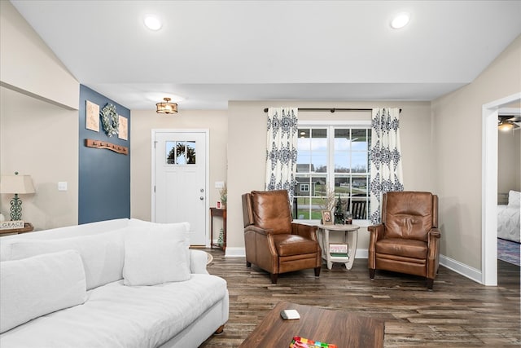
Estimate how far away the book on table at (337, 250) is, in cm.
417.6
